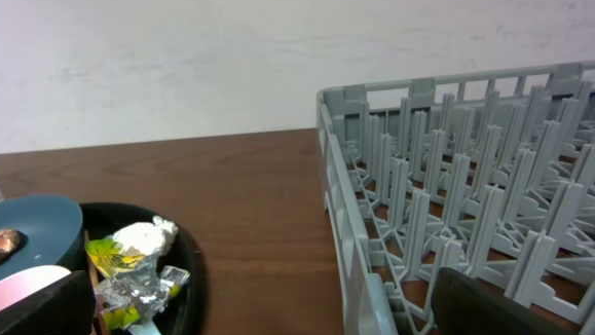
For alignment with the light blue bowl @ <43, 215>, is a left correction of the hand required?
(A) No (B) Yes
(B)

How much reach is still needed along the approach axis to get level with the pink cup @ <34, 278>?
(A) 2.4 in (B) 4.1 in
(B)

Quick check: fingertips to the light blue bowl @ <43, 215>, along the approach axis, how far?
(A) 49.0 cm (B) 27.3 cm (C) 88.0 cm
(B)

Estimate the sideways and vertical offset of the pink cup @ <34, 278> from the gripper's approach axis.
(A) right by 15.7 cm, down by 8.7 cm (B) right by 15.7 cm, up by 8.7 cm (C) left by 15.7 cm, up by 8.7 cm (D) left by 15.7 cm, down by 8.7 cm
(D)

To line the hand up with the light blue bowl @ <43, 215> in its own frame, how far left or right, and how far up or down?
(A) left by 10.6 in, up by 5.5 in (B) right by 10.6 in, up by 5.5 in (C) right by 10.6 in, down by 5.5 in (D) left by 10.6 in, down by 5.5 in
(D)

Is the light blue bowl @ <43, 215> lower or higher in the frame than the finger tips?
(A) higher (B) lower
(A)

